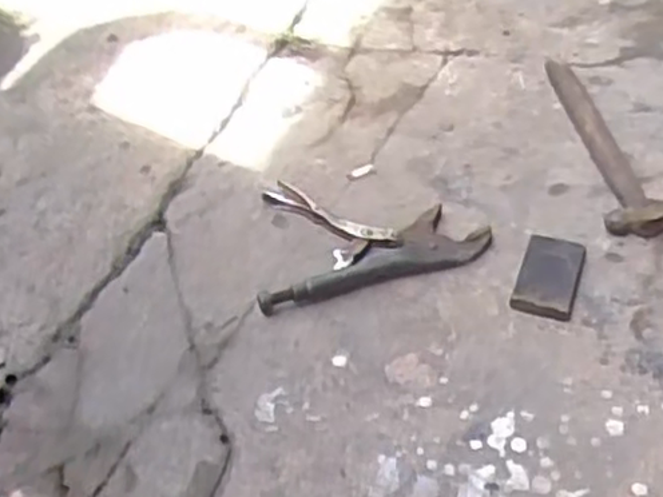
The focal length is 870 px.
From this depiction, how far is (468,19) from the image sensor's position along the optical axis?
3.446 feet

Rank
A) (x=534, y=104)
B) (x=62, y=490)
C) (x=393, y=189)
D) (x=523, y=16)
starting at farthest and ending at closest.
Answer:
1. (x=523, y=16)
2. (x=534, y=104)
3. (x=393, y=189)
4. (x=62, y=490)

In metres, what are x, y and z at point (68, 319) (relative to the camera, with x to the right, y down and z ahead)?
(-0.227, 0.062, 0.755)

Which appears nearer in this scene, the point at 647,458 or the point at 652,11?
the point at 647,458

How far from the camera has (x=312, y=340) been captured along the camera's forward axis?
0.73 m

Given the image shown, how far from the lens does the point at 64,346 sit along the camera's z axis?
0.73 meters

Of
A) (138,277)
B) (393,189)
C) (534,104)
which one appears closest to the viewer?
(138,277)

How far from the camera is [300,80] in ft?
3.22

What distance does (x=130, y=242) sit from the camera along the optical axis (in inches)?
31.99

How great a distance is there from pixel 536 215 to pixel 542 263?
69 millimetres

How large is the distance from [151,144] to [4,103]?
0.19 metres

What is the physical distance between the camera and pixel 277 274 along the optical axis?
777mm

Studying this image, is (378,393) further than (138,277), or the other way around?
(138,277)

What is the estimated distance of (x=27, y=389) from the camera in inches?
27.60

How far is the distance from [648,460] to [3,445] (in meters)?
0.49

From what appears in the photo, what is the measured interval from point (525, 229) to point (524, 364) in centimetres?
16.1

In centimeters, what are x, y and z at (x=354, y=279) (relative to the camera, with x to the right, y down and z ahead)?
(2.1, 2.8, 76.0)

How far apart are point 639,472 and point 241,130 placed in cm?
51.9

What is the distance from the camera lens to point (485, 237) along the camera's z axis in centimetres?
80.2

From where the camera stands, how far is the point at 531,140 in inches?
35.60

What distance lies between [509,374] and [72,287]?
0.39 m

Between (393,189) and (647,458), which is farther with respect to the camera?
(393,189)

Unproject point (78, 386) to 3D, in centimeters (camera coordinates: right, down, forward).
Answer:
(-20.3, 11.1, 69.9)
